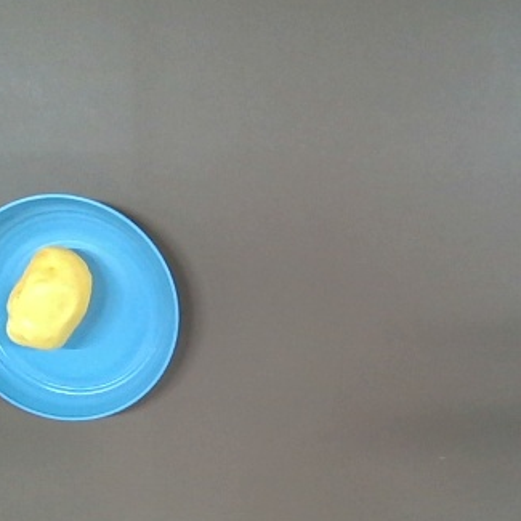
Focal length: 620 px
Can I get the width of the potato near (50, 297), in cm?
Around 5.7 centimetres
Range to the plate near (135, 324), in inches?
Around 21.5 inches
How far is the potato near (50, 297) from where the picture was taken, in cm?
Around 49.9 centimetres
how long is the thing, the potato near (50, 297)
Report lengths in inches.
Around 3.4 inches
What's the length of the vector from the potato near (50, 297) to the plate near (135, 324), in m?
Around 0.078 metres
